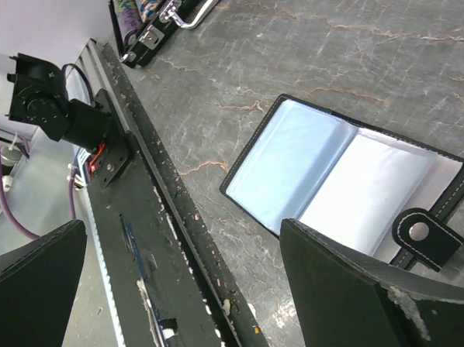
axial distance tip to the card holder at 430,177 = 4.7cm
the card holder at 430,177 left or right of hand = right
